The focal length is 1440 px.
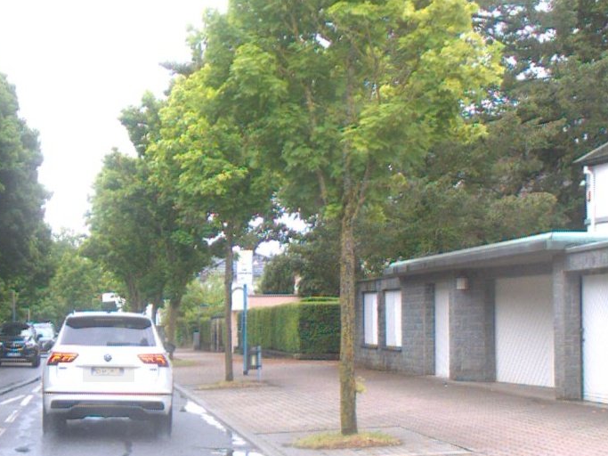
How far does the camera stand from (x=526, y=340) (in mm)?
29444

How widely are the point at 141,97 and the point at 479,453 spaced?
4223 cm

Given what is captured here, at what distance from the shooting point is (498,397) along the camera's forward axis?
79.7ft

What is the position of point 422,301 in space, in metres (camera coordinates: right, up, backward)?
(2.75, -1.64, -34.22)

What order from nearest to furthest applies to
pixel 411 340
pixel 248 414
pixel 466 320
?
pixel 248 414, pixel 466 320, pixel 411 340

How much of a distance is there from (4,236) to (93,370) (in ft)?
131

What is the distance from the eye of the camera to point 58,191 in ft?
199

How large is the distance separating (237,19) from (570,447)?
7.28 meters

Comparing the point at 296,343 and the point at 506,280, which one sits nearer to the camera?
the point at 506,280

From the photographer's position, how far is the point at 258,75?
59.0 feet

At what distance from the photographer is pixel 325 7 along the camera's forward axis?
19.3m

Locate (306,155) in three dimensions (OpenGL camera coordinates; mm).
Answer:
(24, 869, -18330)

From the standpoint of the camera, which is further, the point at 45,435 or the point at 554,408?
the point at 554,408

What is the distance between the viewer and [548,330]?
28.6 m

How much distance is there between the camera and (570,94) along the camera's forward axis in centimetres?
4154

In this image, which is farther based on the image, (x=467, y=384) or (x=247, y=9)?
(x=467, y=384)

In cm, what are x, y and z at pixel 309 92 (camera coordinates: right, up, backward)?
(6, 165, -1865)

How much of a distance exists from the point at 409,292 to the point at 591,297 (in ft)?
38.6

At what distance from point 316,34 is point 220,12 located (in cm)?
144

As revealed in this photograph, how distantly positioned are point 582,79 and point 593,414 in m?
21.2

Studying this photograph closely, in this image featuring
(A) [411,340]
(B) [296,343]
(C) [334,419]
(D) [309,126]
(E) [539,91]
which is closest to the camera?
(D) [309,126]

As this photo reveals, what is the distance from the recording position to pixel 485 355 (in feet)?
101

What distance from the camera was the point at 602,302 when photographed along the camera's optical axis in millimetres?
23437
